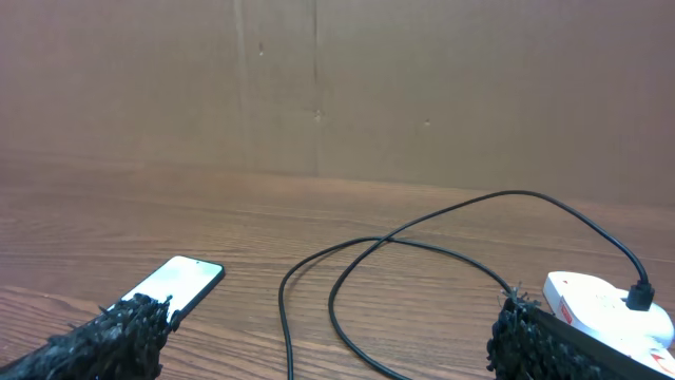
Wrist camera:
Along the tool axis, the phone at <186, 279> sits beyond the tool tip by 23.4 centimeters.
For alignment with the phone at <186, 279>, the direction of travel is left.
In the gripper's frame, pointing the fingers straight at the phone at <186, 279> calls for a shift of 16.9 centimeters to the left and 18.1 centimeters down.
